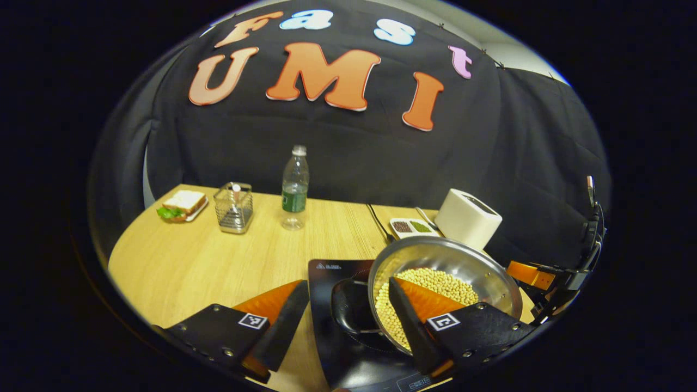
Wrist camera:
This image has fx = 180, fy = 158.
Input: Compute the depth of the spot at x=309, y=93 in camera coordinates. Report lengths in centimetres.
Output: 48.5 cm from the camera.
Input: Estimate the camera's range to the spot at x=440, y=163. Report lengths in centimetres.
Output: About 71.4 cm.
Input: How far from the spot at x=408, y=136 is the spot at x=440, y=163, in centimetres?
Output: 22.6 cm
Input: Could you estimate how far the spot at x=407, y=165 is from the camera, in centimetres?
Output: I'd estimate 69.5 cm.
Input: Tell me the distance between the camera and the spot at x=254, y=127. Report lengths in centimetres.
Output: Approximately 51.0 cm.
